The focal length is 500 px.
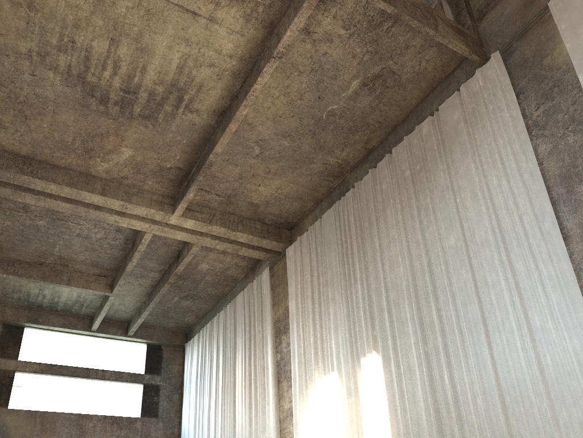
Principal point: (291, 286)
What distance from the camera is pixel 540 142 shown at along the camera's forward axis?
7.96m

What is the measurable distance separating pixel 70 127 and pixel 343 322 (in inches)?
293

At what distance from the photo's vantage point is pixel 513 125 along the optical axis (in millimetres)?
8290

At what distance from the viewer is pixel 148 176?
12.6 meters

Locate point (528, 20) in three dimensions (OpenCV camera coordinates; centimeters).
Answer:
(410, -461, 866)

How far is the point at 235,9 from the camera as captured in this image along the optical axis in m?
8.73

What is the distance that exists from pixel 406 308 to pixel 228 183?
234 inches

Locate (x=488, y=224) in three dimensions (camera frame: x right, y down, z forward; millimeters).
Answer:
(3277, -1025, 8311)

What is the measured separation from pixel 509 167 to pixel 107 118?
321 inches

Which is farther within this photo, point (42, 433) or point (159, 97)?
point (42, 433)

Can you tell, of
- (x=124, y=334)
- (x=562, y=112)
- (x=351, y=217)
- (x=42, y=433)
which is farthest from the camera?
(x=124, y=334)

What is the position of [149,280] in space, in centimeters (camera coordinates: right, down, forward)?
(-499, -21, 1758)

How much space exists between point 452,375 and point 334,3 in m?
6.72

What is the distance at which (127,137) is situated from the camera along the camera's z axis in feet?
37.2

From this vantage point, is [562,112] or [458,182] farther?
[458,182]

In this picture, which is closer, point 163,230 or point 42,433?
point 163,230

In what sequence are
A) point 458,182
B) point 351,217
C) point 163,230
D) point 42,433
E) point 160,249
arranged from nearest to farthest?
point 458,182, point 351,217, point 163,230, point 160,249, point 42,433

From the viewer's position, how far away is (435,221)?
9437mm

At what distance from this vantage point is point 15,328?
18947mm

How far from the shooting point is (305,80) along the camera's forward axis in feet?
33.3

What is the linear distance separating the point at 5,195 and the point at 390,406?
1025cm

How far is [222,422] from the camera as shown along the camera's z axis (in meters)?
16.3

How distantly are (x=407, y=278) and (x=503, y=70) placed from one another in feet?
13.2
